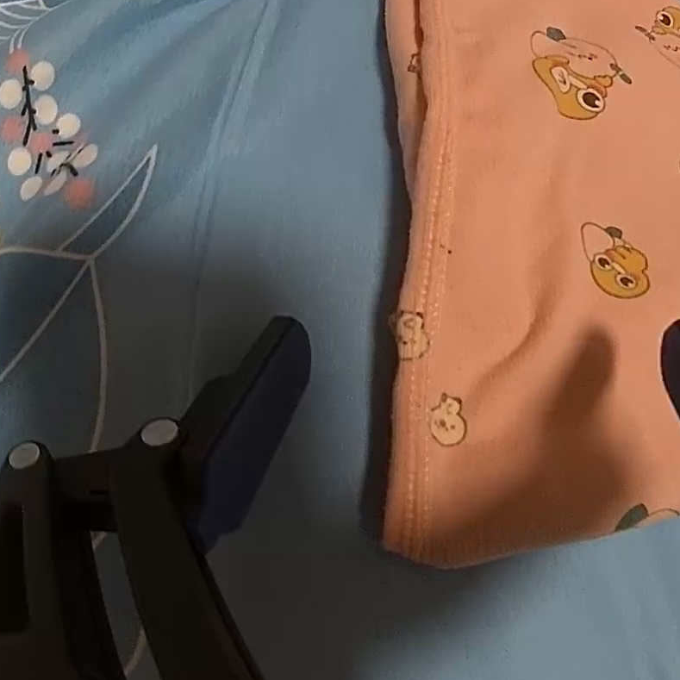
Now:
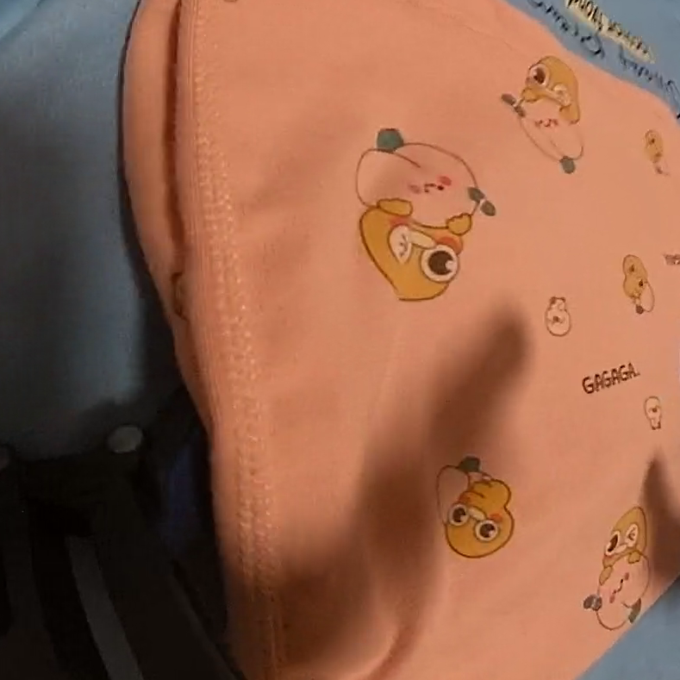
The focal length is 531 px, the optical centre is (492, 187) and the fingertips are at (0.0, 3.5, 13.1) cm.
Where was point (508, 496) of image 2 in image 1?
[645, 264]
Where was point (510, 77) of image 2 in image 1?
[641, 15]
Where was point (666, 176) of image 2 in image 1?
out of view
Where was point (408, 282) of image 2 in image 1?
[566, 104]
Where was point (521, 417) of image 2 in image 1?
[658, 217]
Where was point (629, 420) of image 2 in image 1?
out of view
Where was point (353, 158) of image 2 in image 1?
[528, 31]
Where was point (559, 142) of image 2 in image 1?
out of view
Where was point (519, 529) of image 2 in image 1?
[653, 289]
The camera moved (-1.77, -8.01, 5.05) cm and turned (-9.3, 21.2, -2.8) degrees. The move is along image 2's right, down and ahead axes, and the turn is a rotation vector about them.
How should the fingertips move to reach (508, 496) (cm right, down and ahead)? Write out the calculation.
In image 1: (645, 264)
Lens distortion: too large to triangulate
Depth by eye ≈ 11.7 cm
Right of the camera ≈ 0.4 cm
Down from the camera ≈ 7.8 cm
Offset = (right, down, depth) − fingertips = (0.4, 7.8, 11.7) − (0.0, 3.5, 13.1) = (0.4, 4.3, -1.4) cm
Between the fingers? no
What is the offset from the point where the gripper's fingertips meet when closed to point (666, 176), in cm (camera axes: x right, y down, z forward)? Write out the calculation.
In image 1: out of view, so can't triangulate
Depth by eye ≈ 27.0 cm
Right of the camera ≈ 9.2 cm
Down from the camera ≈ -0.6 cm
Offset = (right, down, depth) − fingertips = (9.2, -0.6, 27.0) − (0.0, 3.5, 13.1) = (9.2, -4.1, 13.9) cm
Between the fingers? no
